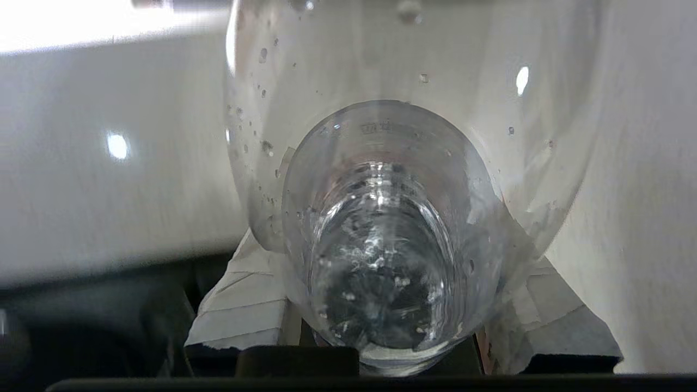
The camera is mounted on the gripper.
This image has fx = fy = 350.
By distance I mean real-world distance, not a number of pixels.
1. How far are point x=651, y=283 and point x=204, y=253 from each other?
0.297 m
2. Distance of point x=577, y=42 relative to point x=636, y=276?
0.188 m
3. Estimate the distance that separates point x=86, y=221 and point x=660, y=24.
0.488 m
4. Ranking point x=636, y=276 and point x=598, y=47 by distance from the camera, which comes out farther?
point x=598, y=47
5. If I'm looking through this camera, how far away is point x=651, y=283?
0.227 m
